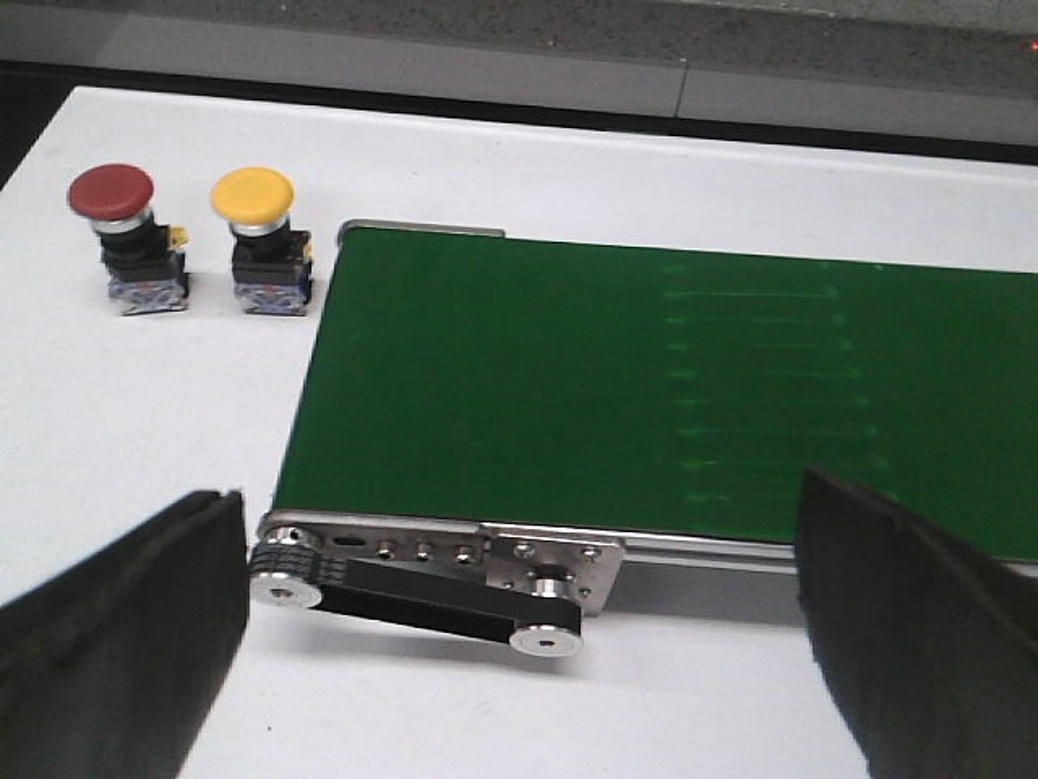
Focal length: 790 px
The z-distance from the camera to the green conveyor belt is 32.9 cm.
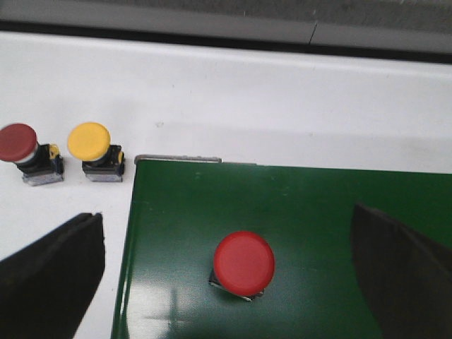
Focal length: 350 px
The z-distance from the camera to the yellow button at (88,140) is 31.3 cm.
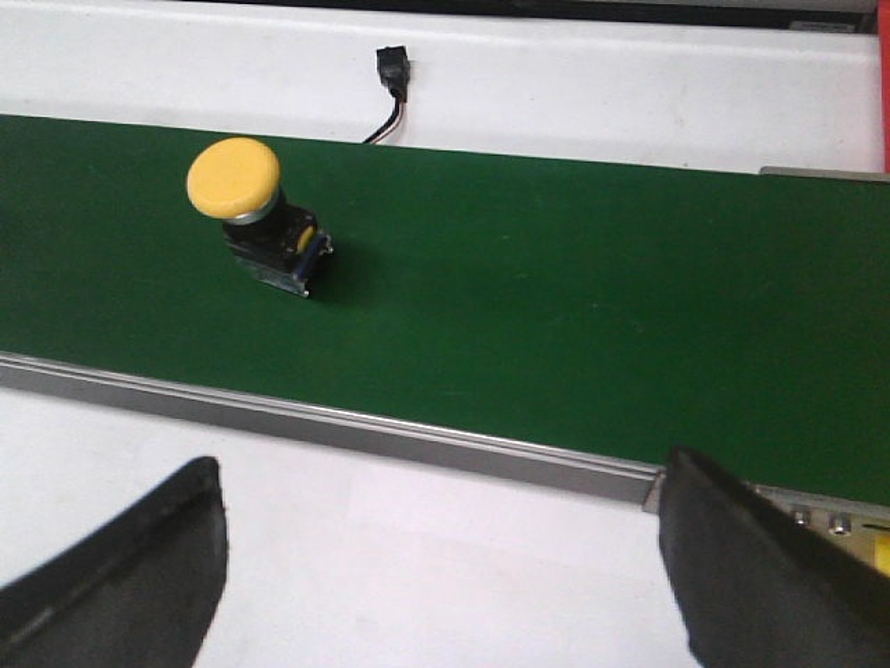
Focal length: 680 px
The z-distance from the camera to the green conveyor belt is 30.6 cm.
